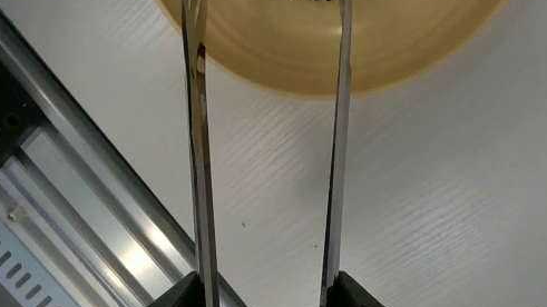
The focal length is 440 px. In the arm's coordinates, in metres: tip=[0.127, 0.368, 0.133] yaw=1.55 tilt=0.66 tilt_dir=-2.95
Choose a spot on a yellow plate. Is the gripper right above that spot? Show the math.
Yellow plate: pixel (419, 3)
Spot straight below the gripper: (301, 206)
Offset right in the image ~ 0.059 m
Offset up in the image ~ 0.110 m
Image right, in the arm's axes = (cos(yaw), sin(yaw)) = (cos(1.55), sin(1.55)) = (0.021, 1.000)
Image up, in the arm's axes = (-sin(yaw), cos(yaw)) = (-1.000, 0.021)
Move = offset right * image right + offset up * image up = 0.059 * (0.021, 1.000) + 0.110 * (-1.000, 0.021) = (-0.109, 0.061) m
Goal = tip + move = (0.127, 0.368) + (-0.109, 0.061) = (0.018, 0.429) m
Distance to move = sqrt((-0.109)**2 + 0.061**2) = 0.125 m
Lined up (within 0.02 m)? 0.125 >= 0.02, so no
